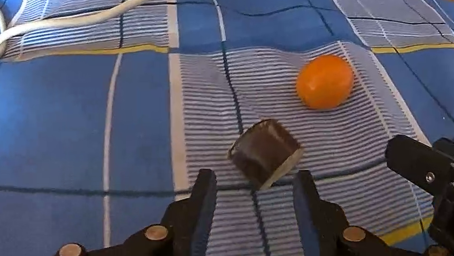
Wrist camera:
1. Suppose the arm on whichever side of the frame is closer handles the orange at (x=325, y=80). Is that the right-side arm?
yes
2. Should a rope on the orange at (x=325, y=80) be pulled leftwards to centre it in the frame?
yes
